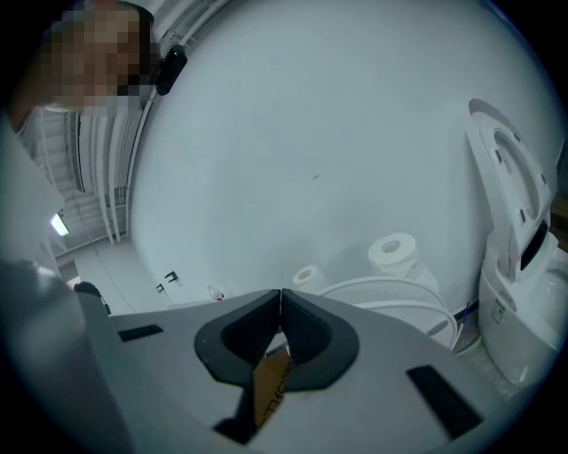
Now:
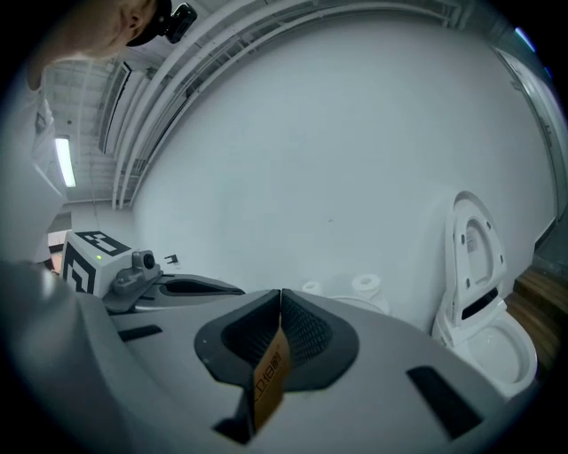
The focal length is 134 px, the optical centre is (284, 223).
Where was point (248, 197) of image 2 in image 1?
[213, 183]
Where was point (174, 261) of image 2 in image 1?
[175, 278]
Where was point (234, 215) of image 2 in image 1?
[207, 209]
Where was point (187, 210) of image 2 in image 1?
[168, 221]
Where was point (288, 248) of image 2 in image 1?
[273, 230]
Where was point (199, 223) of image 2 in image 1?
[181, 231]
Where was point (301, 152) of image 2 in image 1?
[256, 107]
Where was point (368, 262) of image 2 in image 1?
[385, 221]
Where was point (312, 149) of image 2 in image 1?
[268, 99]
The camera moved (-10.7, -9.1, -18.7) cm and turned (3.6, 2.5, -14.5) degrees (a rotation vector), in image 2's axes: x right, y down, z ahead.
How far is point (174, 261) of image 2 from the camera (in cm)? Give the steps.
Same point in image 1: (175, 278)
Lens distortion: too large to triangulate
Estimated depth ≈ 132.9 cm
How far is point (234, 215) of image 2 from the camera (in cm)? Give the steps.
Same point in image 1: (207, 209)
Lens distortion: too large to triangulate
Estimated depth ≈ 88.5 cm
